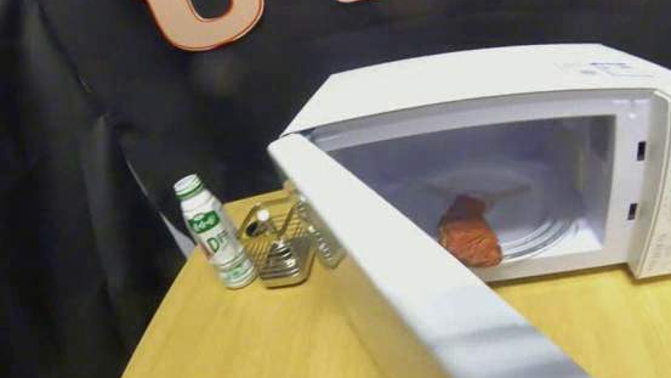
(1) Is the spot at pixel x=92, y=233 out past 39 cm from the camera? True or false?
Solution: True.
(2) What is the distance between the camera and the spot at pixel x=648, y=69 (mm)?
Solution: Approximately 304 mm.
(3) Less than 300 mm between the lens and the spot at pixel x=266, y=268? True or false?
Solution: False.
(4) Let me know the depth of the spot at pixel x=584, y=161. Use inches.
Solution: Approximately 15.3 in.
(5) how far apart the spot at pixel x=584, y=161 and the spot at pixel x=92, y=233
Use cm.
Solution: Approximately 97.9 cm.
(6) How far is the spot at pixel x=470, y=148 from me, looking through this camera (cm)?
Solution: Approximately 55.6 cm.
